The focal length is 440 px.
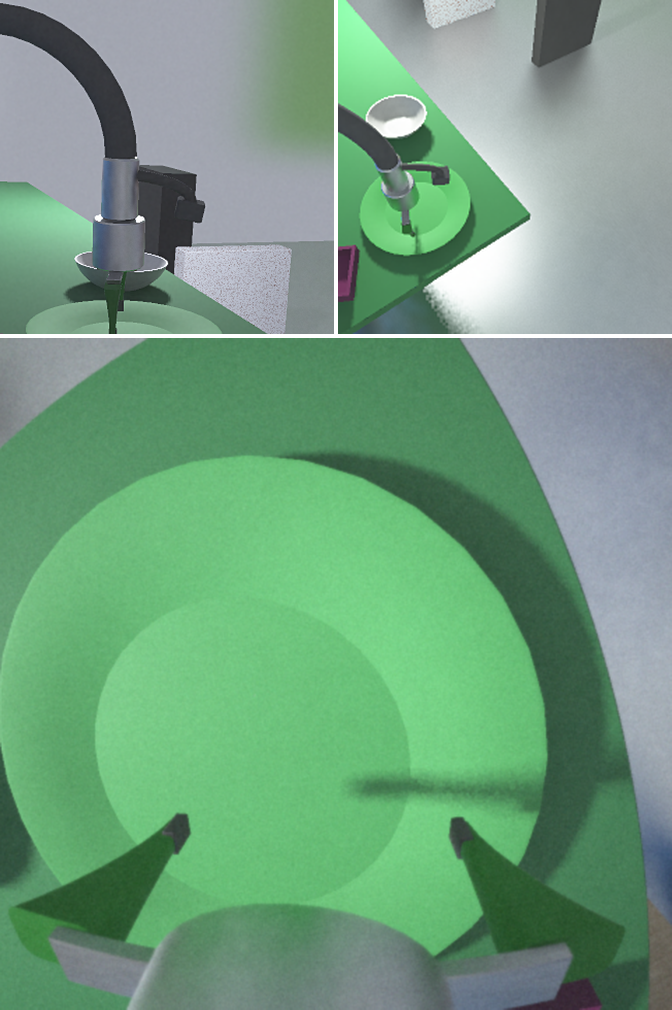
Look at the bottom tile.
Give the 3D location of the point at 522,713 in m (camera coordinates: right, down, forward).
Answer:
(0.073, 0.016, 0.162)

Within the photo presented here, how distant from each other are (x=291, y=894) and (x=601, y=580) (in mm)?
1096

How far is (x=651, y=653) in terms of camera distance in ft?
3.22

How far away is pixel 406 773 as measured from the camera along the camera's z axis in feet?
0.60

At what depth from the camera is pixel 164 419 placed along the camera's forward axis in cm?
17.0

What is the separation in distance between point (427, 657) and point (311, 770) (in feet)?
0.23

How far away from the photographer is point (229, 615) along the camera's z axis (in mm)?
178

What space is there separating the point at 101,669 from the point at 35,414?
4.679 ft

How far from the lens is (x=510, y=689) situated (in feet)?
0.53

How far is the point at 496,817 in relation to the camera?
172 mm

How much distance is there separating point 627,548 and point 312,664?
113.8 cm

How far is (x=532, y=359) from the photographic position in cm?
88.4

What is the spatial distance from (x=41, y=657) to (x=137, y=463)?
10.1 centimetres

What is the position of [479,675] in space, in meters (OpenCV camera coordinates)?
(0.056, 0.001, 0.164)

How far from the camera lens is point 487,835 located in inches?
6.83

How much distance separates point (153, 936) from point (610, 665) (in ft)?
3.79

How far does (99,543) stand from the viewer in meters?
0.17

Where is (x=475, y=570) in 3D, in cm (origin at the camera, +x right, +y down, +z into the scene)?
(5.1, -3.8, 15.3)

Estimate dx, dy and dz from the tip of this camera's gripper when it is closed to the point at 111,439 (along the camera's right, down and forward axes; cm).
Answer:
(-10.2, -17.1, 1.8)
